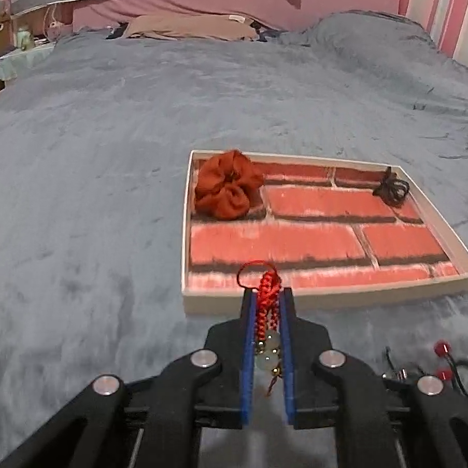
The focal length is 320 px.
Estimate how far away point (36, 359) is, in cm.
19.3
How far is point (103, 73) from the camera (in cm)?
76.2
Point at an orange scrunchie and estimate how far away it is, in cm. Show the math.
Pixel: (228, 176)
Endpoints: (210, 215), (242, 154)
Apparent span = √((242 − 210)² + (215 − 154)²) = 69 px
Physical span ≈ 8.0 cm
Depth = focal length × physical span / apparent span = 320 × 8.0 / 69 = 37.1 cm
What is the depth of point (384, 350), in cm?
25.8
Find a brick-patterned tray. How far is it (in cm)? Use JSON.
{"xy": [343, 249], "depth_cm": 35.9}
